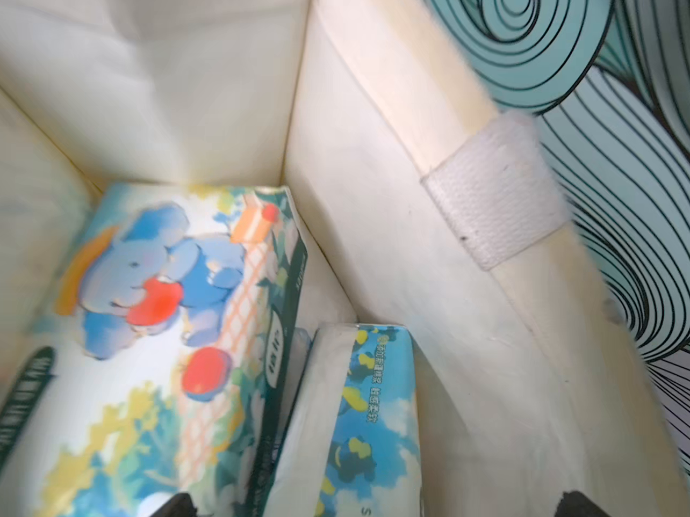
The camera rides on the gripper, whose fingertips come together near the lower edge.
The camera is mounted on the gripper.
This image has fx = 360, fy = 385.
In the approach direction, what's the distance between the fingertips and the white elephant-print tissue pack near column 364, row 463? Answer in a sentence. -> Counting only the direction the gripper points, the white elephant-print tissue pack near column 364, row 463 is ahead of the jaw tips by 3.1 cm.
